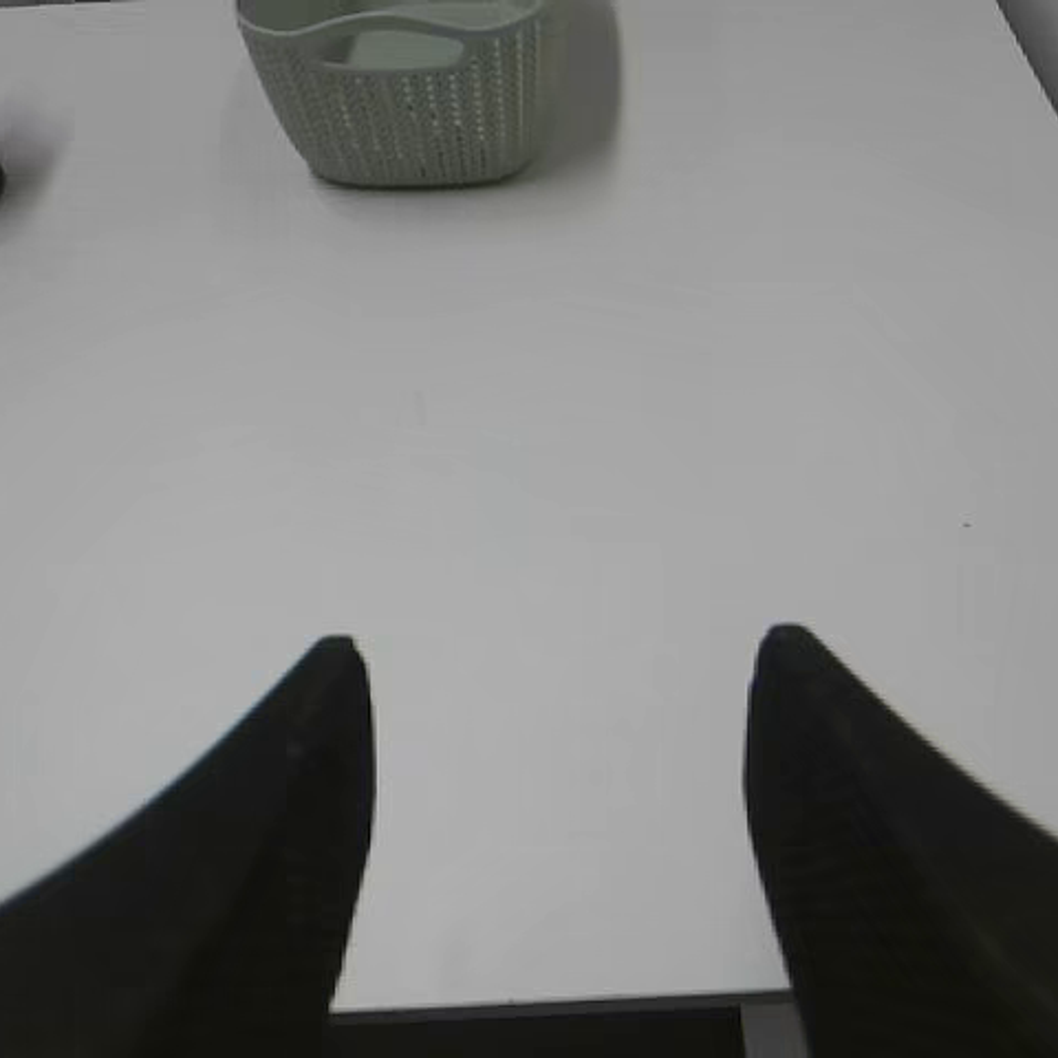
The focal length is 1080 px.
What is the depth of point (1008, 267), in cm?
47.9
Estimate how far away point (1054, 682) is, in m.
0.359
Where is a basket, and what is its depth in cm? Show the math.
Position in the image: (428, 93)
Endpoints: (267, 93), (552, 93)
Size in pixels = 552 − 267 = 285 px
Physical size ≈ 12.8 cm
Depth = focal length × physical size / size in pixels = 1080 × 12.8 / 285 = 48.5 cm
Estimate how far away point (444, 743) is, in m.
0.354
